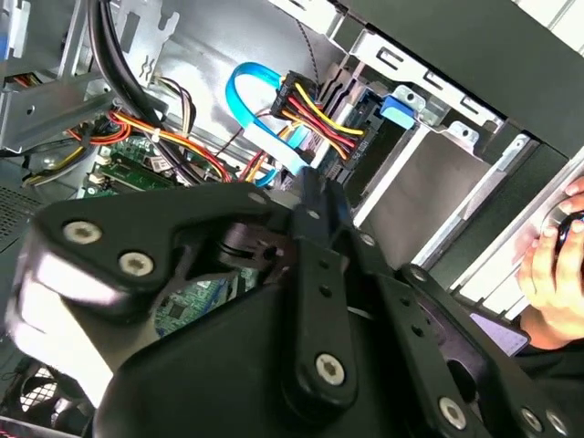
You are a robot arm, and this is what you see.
the surface at [483, 342] z-depth - 0.10 metres
point-to-point distance the surface at [41, 166]–the surface at [259, 24] - 0.24 metres
the surface at [203, 100] depth estimate - 0.32 metres
measured distance the surface at [483, 342] to the surface at [321, 42] - 0.28 metres
the surface at [41, 166] camera distance - 0.34 metres
range to the surface at [259, 24] - 0.30 metres
nearer the camera, the surface at [569, 386] or the surface at [199, 196] - The surface at [199, 196]
the surface at [199, 196] to the surface at [203, 100] straight line - 0.25 metres
